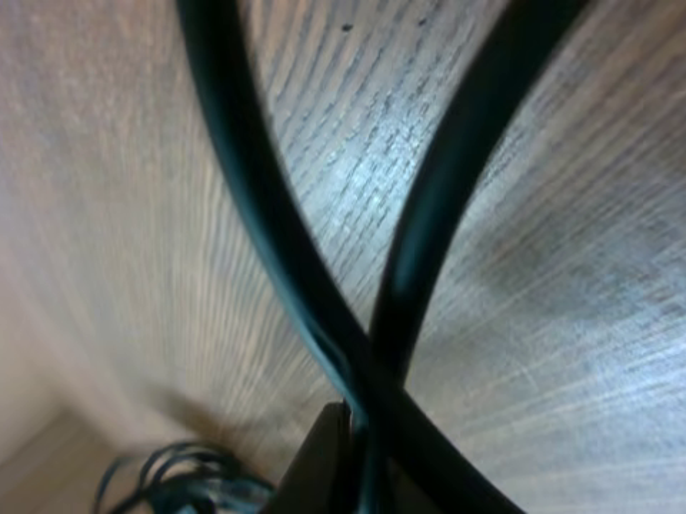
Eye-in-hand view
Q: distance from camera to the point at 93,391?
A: 49 centimeters
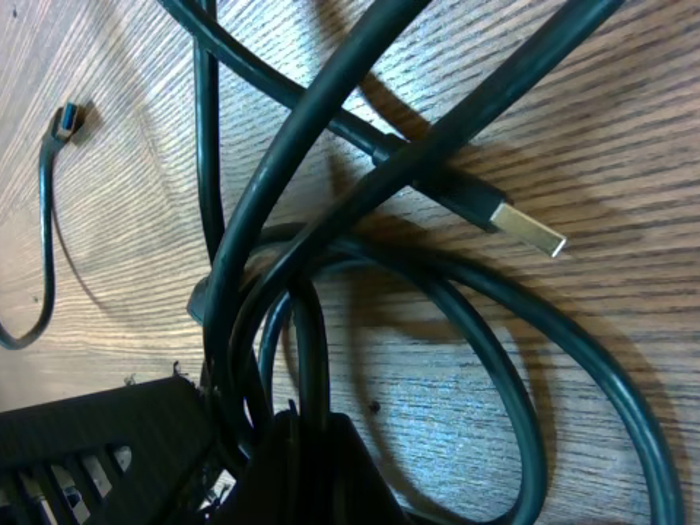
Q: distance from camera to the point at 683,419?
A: 9 centimeters
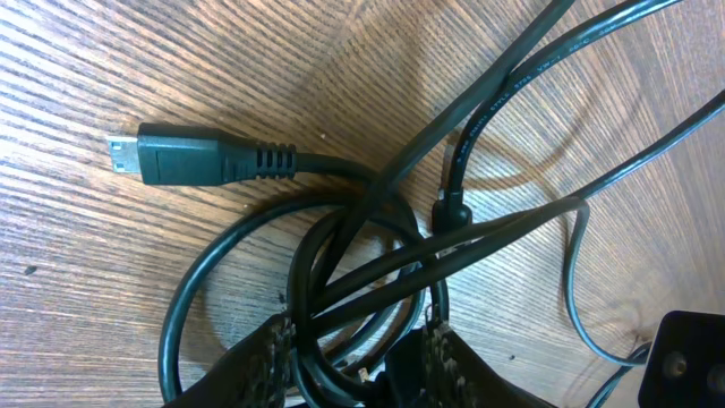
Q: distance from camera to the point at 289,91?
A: 11 centimeters
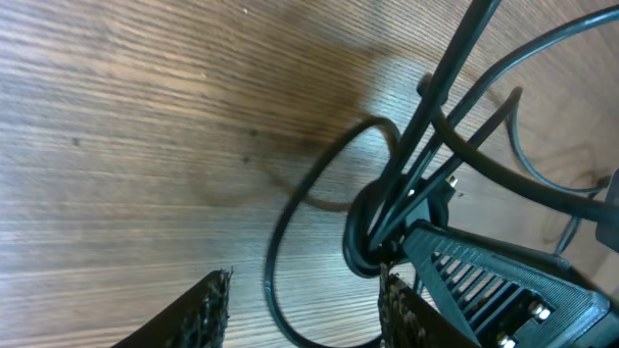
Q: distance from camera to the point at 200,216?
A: 17 centimeters
